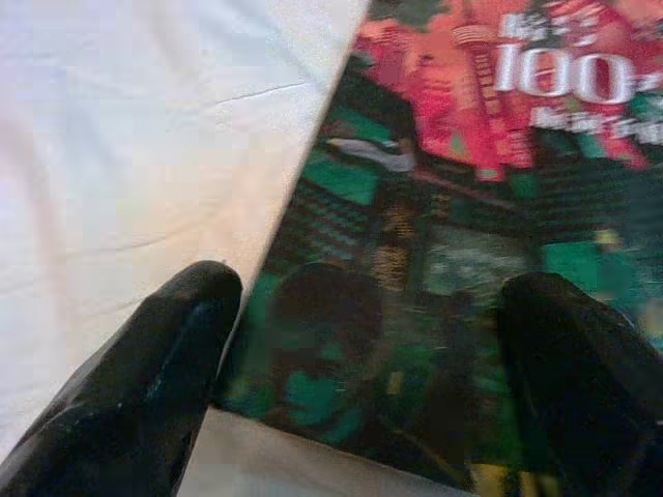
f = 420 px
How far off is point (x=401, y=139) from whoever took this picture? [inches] Around 5 inches.
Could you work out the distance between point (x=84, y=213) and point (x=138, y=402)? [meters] About 0.10 meters apart.
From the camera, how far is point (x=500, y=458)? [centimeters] That's 8 centimeters.
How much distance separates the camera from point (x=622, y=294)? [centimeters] The camera is 10 centimeters from point (x=622, y=294).
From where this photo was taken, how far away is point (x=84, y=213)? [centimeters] Point (x=84, y=213) sits about 14 centimeters away.
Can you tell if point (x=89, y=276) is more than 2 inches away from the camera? Yes.
